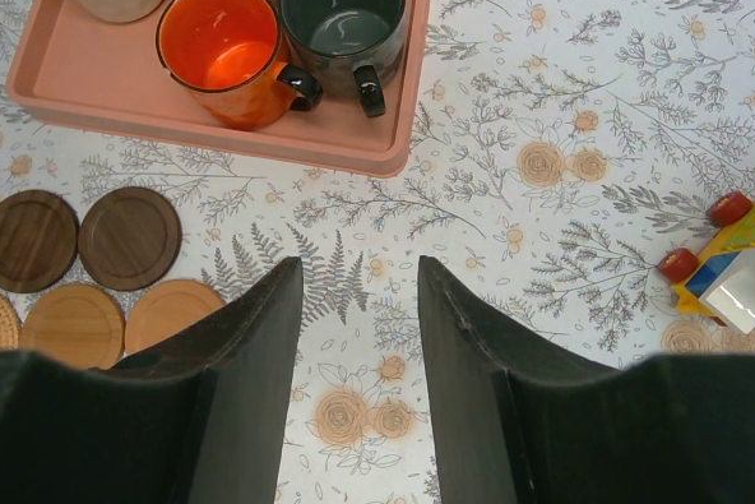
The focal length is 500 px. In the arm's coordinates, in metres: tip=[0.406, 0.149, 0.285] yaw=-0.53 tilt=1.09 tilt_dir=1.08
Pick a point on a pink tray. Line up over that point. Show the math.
Pink tray: at (84, 73)
Spot straight below the gripper: (385, 296)
Error right in the picture: about -0.267 m
Error up in the picture: about 0.193 m
Picture right, in the arm's axes = (cos(yaw), sin(yaw)) = (cos(-0.53), sin(-0.53)) = (0.863, -0.506)
Picture up, in the arm's axes = (-sin(yaw), cos(yaw)) = (0.506, 0.863)
Move = error right * picture right + error up * picture up = -0.267 * (0.863, -0.506) + 0.193 * (0.506, 0.863) = (-0.133, 0.302) m
Target = tip + move = (0.406, 0.149) + (-0.133, 0.302) = (0.273, 0.451) m
Distance to move = sqrt((-0.133)^2 + 0.302^2) = 0.330 m
Lined up before the move (within 0.02 m)? 0.330 >= 0.02, so no
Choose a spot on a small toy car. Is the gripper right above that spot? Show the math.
Small toy car: at (722, 283)
Spot straight below the gripper: (385, 296)
Error right in the picture: about 0.222 m
Error up in the picture: about 0.005 m
Picture right, in the arm's axes = (cos(yaw), sin(yaw)) = (cos(-0.53), sin(-0.53)) = (0.863, -0.506)
Picture up, in the arm's axes = (-sin(yaw), cos(yaw)) = (0.506, 0.863)
Move = error right * picture right + error up * picture up = 0.222 * (0.863, -0.506) + 0.005 * (0.506, 0.863) = (0.194, -0.108) m
Target = tip + move = (0.406, 0.149) + (0.194, -0.108) = (0.600, 0.041) m
Distance to move = sqrt(0.194^2 + (-0.108)^2) = 0.222 m
Lined up (within 0.02 m)? 0.222 >= 0.02, so no
